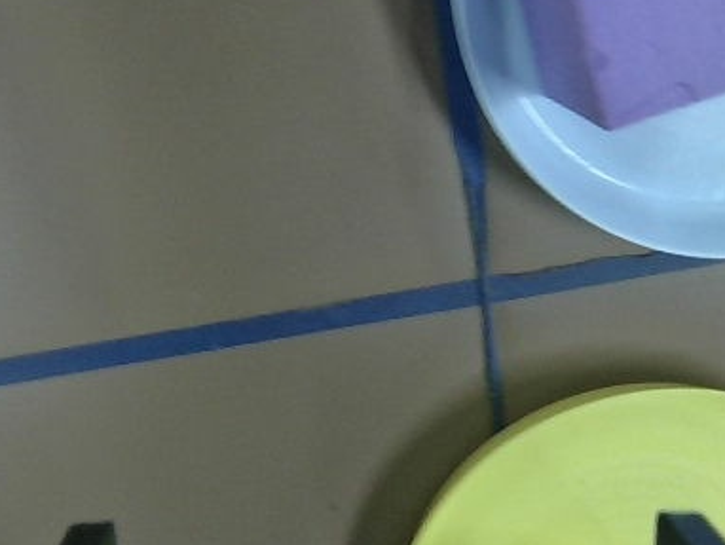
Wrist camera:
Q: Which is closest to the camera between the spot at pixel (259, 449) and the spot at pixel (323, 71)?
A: spot at pixel (323, 71)
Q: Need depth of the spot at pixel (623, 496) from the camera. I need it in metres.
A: 0.339
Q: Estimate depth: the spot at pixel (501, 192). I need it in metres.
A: 0.298
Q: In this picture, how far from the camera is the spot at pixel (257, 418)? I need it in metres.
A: 0.319
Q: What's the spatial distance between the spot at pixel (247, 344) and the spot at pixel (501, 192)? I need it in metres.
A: 0.102
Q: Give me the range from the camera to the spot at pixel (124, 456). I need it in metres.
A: 0.320
